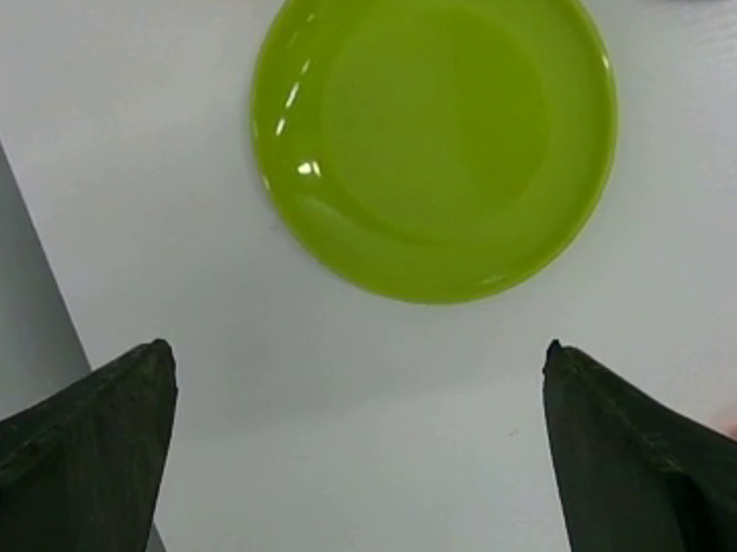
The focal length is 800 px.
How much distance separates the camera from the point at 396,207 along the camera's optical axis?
34.7 centimetres

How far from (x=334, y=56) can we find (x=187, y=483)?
0.235 m

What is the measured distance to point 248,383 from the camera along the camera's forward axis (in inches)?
15.69

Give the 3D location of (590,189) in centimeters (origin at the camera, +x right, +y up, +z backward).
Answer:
(8.8, 3.5, -31.5)

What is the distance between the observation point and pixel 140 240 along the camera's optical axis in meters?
0.394

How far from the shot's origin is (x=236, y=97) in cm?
36.0

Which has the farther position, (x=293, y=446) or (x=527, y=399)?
(x=293, y=446)

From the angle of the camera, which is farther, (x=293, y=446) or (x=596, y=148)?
(x=293, y=446)

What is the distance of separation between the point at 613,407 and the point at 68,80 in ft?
1.129

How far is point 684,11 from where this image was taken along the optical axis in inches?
11.81

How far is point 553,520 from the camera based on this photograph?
0.372 m

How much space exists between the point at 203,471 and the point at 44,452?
1.108 ft

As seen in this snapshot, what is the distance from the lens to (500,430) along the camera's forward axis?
0.368 metres

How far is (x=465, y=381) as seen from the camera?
14.41 inches

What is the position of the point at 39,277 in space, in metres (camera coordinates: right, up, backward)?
(-0.195, -0.001, -0.482)

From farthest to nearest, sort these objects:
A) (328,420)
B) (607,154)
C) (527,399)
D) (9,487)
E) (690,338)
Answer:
1. (328,420)
2. (527,399)
3. (690,338)
4. (607,154)
5. (9,487)

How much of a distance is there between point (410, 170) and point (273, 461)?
16.7 cm

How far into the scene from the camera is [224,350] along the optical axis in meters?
0.397

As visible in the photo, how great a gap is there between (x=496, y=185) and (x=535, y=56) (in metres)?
0.054

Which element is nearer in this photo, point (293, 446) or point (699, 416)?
point (699, 416)

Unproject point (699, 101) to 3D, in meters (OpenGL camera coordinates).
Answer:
(0.129, 0.068, -0.307)

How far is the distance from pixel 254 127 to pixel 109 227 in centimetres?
10.2

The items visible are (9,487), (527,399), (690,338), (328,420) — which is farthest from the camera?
(328,420)
